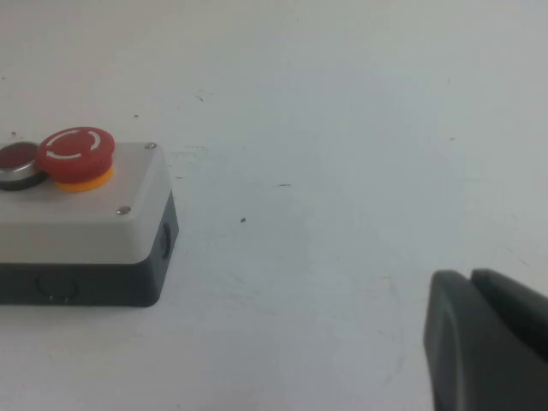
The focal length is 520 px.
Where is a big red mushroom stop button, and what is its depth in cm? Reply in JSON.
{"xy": [77, 152], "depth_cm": 25.6}
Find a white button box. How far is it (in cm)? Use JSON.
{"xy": [81, 214], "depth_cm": 25.4}
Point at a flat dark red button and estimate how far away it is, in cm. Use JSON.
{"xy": [20, 163], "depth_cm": 26.5}
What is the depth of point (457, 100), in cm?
45.4
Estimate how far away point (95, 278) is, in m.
0.277
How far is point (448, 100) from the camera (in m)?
0.456
